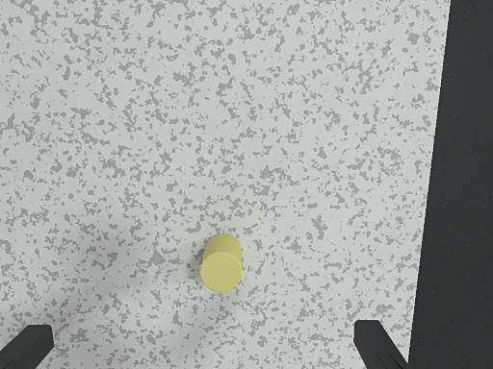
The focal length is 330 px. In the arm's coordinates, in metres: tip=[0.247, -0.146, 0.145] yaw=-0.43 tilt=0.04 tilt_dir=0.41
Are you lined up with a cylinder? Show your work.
Cylinder: at (221, 263)
Going straight down, the gripper lands at: (221, 227)
Offset right in the picture ≈ 0.002 m
Offset up in the picture ≈ -0.011 m
Picture right, in the arm's axes = (cos(yaw), sin(yaw)) = (cos(-0.43), sin(-0.43)) = (0.909, -0.417)
Picture up, in the arm's axes = (-sin(yaw), cos(yaw)) = (0.417, 0.909)
Move = offset right * picture right + offset up * picture up = 0.002 * (0.909, -0.417) + (-0.011) * (0.417, 0.909) = (-0.003, -0.011) m
Target = tip + move = (0.247, -0.146) + (-0.003, -0.011) = (0.244, -0.157) m
Length of the move = sqrt((-0.003)^2 + (-0.011)^2) = 0.011 m
Lined up (within 0.02 m)? 0.011 < 0.02, so yes
